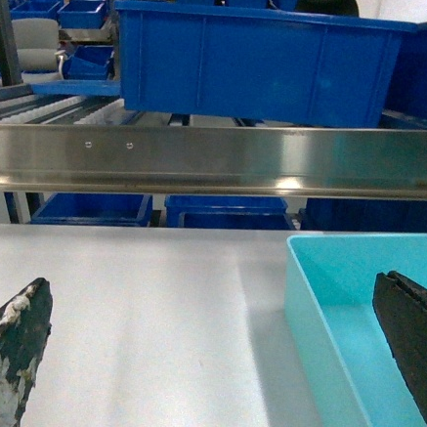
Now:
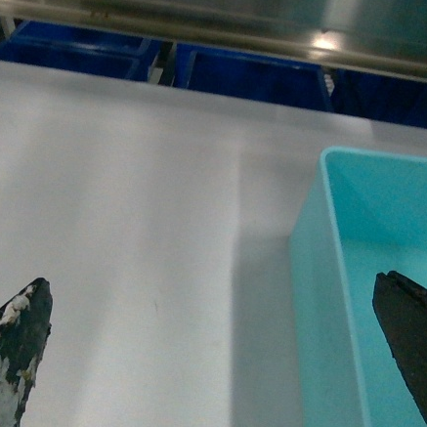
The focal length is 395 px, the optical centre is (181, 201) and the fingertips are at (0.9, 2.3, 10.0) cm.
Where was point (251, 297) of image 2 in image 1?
[266, 350]
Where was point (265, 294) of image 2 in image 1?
[275, 347]
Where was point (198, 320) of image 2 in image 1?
[231, 368]
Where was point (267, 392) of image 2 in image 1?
[292, 409]
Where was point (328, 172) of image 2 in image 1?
[296, 252]
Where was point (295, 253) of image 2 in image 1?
[289, 317]
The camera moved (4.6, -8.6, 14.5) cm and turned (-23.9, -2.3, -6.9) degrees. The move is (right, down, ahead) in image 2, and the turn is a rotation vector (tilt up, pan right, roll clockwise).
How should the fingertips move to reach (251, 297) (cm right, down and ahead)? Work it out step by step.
In image 1: (266, 350)
Lens distortion: small
Without the rotation = (266, 350) rotated by (23.9, 2.3, 6.9) degrees = (269, 189)
Shift in y = 189 - 297 = -108 px
Pixels from centre = 189 - 201 = -12 px
Depth = (focal length * move down - pixels from centre * move ahead) / shift = (395 * (-8.6) - (-12) * 14.5) / (-108) = (-3397 - (-174)) / (-108) = -3223 / (-108) = 29.8 cm
Right of the camera = (x - centre x) * depth / focal length = (251 - 181) * 29.8 / 395 = 5.3 cm
Down from the camera = (y - centre y) * depth / focal length = (297 - 201) * 29.8 / 395 = 7.2 cm
Offset = (right, down, depth) - fingertips = (5.3, 7.2, 29.8) - (0.9, 2.3, 10.0) = (4.4, 4.9, 19.8) cm
Is that point where the fingertips would close? no
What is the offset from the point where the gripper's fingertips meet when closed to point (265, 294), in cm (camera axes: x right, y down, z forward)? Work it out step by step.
In image 1: (275, 347)
Lens distortion: small
Without the rotation = (275, 347) rotated by (23.9, 2.3, 6.9) degrees = (278, 187)
Shift in y = 187 - 294 = -107 px
Pixels from centre = 187 - 201 = -14 px
Depth = (focal length * move down - pixels from centre * move ahead) / shift = (395 * (-8.6) - (-14) * 14.5) / (-107) = (-3397 - (-203)) / (-107) = -3194 / (-107) = 29.9 cm
Right of the camera = (x - centre x) * depth / focal length = (265 - 181) * 29.9 / 395 = 6.4 cm
Down from the camera = (y - centre y) * depth / focal length = (294 - 201) * 29.9 / 395 = 7.0 cm
Offset = (right, down, depth) - fingertips = (6.4, 7.0, 29.9) - (0.9, 2.3, 10.0) = (5.5, 4.7, 19.9) cm
Is that point where the fingertips would close? no
